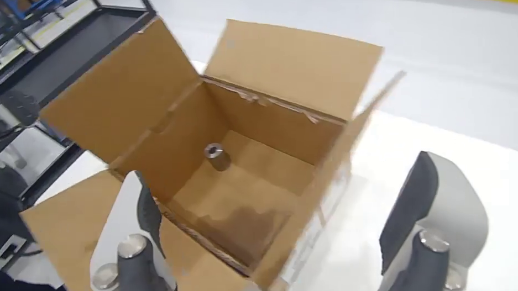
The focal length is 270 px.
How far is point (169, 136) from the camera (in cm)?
50.2
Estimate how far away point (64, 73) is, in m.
0.81
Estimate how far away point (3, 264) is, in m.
1.32
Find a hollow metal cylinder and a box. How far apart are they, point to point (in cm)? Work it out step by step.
Hollow metal cylinder: pixel (214, 152), depth ≈ 54.0 cm
Box: pixel (276, 95), depth ≈ 43.3 cm
Offset in the image plane ≈ 15.6 cm
Depth offset = 54.0 - 43.3 = 10.7 cm
Total distance = √(offset in the image plane² + depth offset²) = √(15.6² + 10.7²) = 18.9 cm
